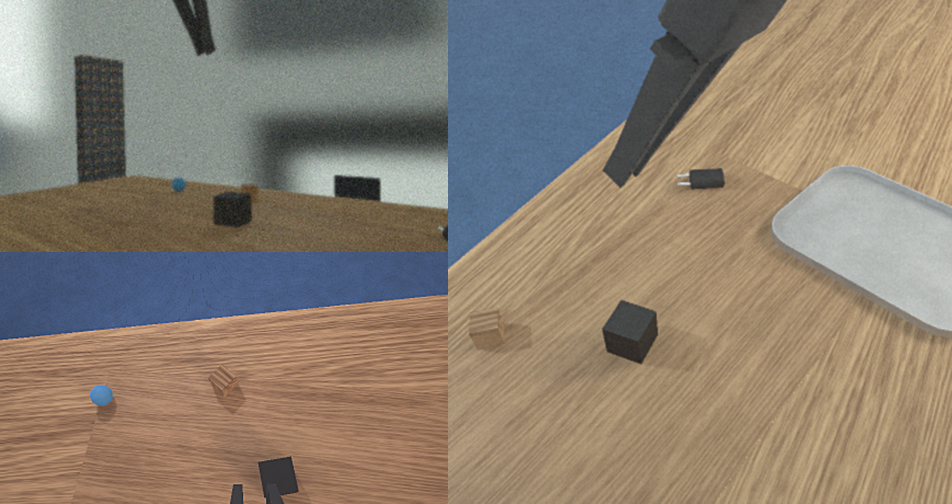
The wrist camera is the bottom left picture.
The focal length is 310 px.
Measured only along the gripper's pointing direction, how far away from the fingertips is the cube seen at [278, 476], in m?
Estimated 0.187 metres.
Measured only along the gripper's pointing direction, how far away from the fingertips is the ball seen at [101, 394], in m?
Estimated 0.280 metres.
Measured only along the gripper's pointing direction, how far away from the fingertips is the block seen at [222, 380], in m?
Estimated 0.270 metres.
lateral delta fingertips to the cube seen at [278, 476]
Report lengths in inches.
That's 1.6 inches to the right.
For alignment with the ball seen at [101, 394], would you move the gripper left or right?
Should be left.
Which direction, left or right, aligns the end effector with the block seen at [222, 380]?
Left.
